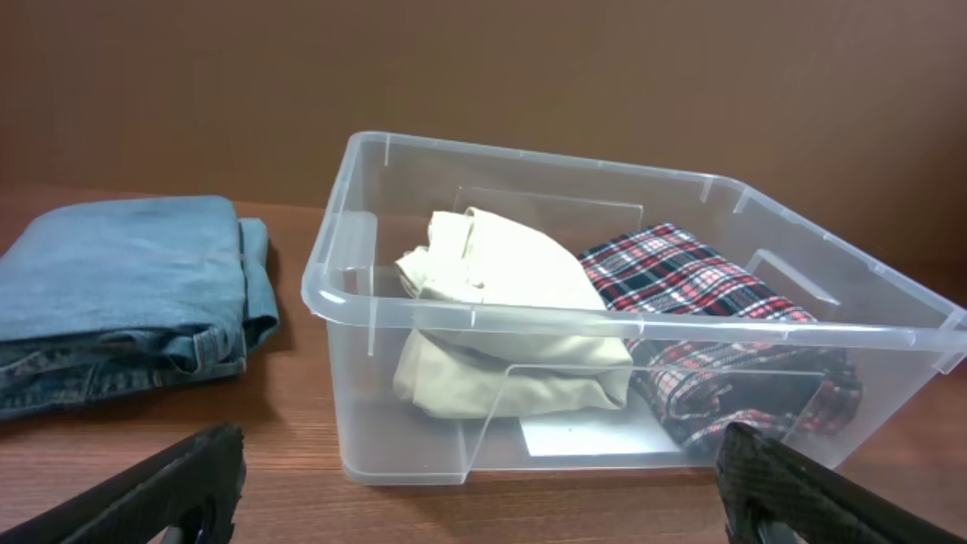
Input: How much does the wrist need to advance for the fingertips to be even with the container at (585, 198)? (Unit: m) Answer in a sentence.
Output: The gripper's remaining advance to be level with the container at (585, 198) is 0.381 m.
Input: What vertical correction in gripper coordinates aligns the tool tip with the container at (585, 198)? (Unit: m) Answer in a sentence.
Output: The TCP, moving up or down in the gripper's own frame to center on the container at (585, 198), needs to go 0.070 m down.
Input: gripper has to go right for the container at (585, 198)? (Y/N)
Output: Y
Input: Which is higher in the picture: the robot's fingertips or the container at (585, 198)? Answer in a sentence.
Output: The container at (585, 198) is higher in the picture.
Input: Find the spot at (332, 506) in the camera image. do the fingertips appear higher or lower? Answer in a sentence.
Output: In the camera image, the fingertips appear higher than the spot at (332, 506).
